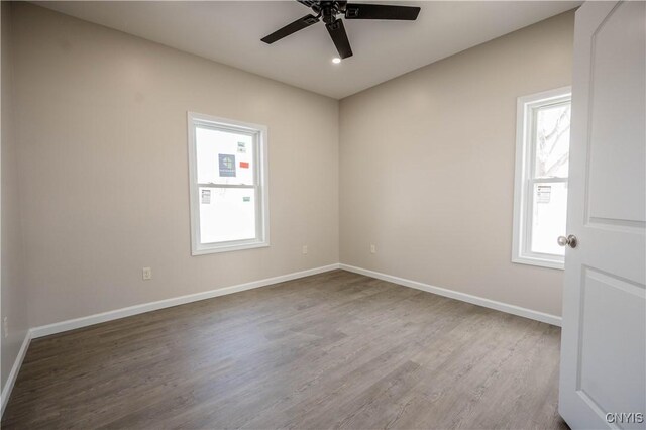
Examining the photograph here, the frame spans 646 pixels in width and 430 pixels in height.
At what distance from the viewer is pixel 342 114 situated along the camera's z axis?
476 cm

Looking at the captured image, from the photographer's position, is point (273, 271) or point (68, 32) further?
point (273, 271)

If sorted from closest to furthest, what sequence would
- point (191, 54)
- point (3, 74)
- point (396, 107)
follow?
point (3, 74), point (191, 54), point (396, 107)

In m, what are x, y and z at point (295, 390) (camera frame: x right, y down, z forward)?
(-0.18, 1.11, 1.79)

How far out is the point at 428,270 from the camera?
12.1ft

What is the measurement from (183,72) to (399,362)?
3653 mm

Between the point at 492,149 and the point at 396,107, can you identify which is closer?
the point at 492,149

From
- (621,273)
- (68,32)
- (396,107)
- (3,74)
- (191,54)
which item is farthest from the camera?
(396,107)

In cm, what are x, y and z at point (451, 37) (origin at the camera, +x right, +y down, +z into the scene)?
(132, -182, 291)

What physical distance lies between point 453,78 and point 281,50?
2023 millimetres

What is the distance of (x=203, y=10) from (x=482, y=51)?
2.85 metres

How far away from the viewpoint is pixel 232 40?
2.98 meters

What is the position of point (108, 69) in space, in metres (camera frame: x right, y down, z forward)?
(-2.10, -1.43, 2.77)

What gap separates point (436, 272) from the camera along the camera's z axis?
3596mm

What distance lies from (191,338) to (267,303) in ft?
3.21

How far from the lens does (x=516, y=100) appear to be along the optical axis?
2842 millimetres

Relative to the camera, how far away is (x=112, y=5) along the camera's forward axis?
7.95 feet

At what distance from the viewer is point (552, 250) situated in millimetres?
2805

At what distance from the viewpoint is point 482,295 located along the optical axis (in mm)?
3186

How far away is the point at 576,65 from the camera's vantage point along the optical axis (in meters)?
1.46

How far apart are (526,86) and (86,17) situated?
13.8 ft

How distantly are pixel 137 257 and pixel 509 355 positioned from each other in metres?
3.54

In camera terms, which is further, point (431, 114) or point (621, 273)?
point (431, 114)
